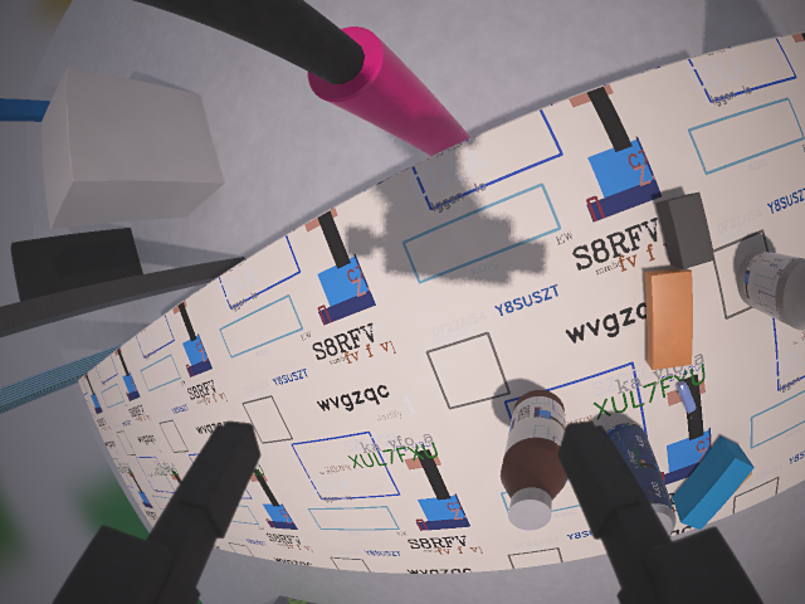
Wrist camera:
Horizontally speaking, is the block located at (x=686, y=230) right of the tool tip? Answer yes or no.
Yes.
The block located at (x=686, y=230) — how far ahead of the fingertips along the approach axis in centimetres?
15.6
Am I, at my fingertips, closer than 20 cm to the plug? Answer yes or no.
No.
The bottle located at (x=774, y=286): offset from the fingertips, in the hand frame in centimetres? Use signs: + is right and down and forward.
(28.7, -3.1, 9.5)
How big a vertical shift, in the gripper frame, aims the gripper at the block located at (x=712, y=483) in centimetres? Positive means down.
17.5
Give the two-axis move, ignoring depth, that centers the gripper on the bottle located at (x=533, y=458). I need it in centimetres. Use signs: + is right and down.
(9.1, 10.5)
